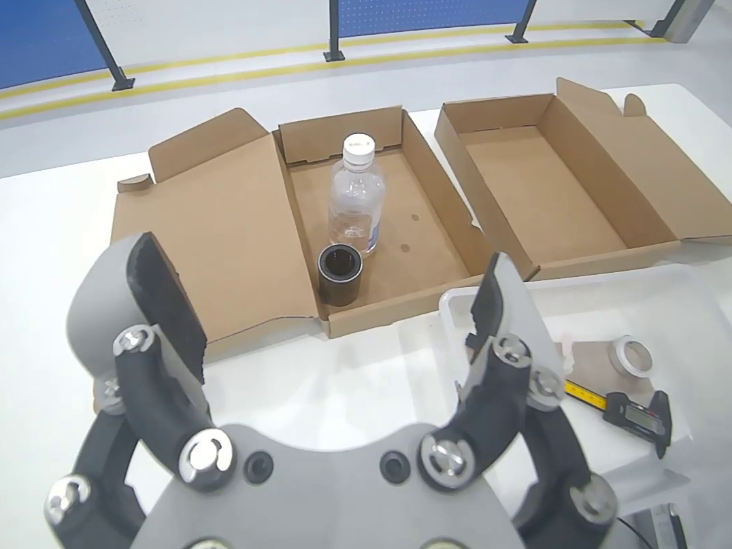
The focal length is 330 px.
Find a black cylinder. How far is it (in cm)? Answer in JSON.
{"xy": [338, 275], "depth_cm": 39.3}
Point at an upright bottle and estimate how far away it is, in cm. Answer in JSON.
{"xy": [356, 199], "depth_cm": 34.2}
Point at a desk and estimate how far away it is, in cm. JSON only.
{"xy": [0, 307], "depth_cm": 41.6}
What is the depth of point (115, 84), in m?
2.187
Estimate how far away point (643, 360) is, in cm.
36.0
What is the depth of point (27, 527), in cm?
28.5
